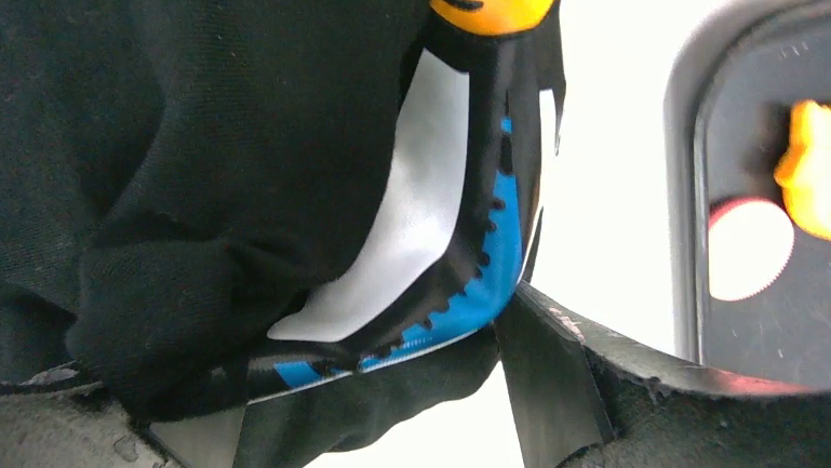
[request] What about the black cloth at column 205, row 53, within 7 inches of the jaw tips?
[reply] Yes
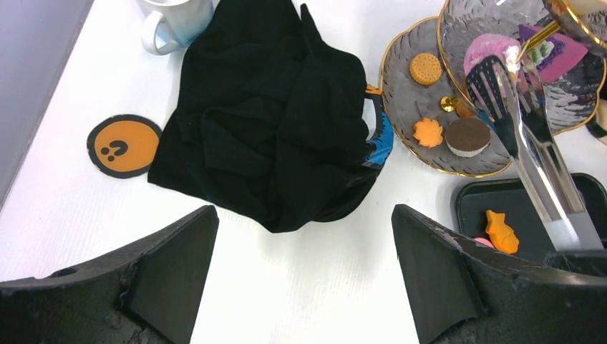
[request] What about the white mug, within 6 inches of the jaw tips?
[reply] No
